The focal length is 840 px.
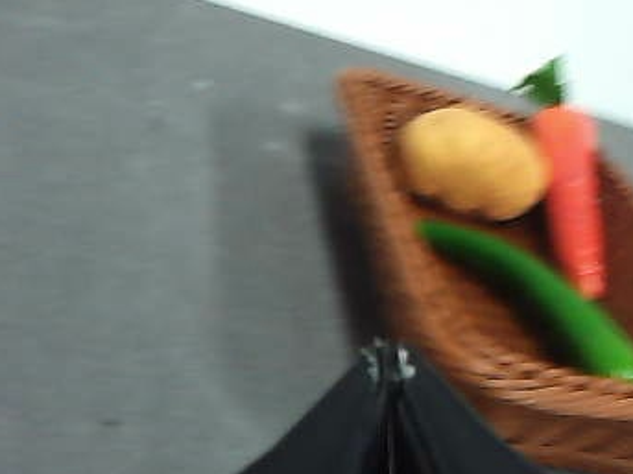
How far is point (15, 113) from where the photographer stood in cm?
45.2

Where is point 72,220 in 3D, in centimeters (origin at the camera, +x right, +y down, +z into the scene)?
(-10.8, -0.8, 38.7)

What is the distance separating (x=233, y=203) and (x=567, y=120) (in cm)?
21.7

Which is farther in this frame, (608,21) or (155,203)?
(608,21)

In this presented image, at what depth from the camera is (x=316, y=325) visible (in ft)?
1.246

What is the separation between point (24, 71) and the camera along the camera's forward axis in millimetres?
495

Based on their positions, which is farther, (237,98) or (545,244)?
(237,98)

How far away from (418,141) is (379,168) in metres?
0.088

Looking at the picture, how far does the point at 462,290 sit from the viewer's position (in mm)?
426

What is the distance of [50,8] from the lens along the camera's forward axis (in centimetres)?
59.3

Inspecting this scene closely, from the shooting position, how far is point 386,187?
38.2 cm

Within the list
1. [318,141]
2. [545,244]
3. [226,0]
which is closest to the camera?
[545,244]

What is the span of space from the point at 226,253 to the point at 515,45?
0.491 metres

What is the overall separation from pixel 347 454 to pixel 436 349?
0.671 ft

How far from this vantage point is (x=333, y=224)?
46.2 cm

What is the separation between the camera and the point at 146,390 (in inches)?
12.37

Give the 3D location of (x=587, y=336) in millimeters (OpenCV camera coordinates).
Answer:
(123, 46, 375)

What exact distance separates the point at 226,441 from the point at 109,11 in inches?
16.31

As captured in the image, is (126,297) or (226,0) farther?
(226,0)

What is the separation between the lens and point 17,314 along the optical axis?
1.068 feet

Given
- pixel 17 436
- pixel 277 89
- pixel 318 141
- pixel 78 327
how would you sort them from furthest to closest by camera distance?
pixel 277 89, pixel 318 141, pixel 78 327, pixel 17 436

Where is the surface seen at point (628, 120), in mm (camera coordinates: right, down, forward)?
(326, -122, 851)

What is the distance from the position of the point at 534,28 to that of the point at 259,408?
57.7 cm
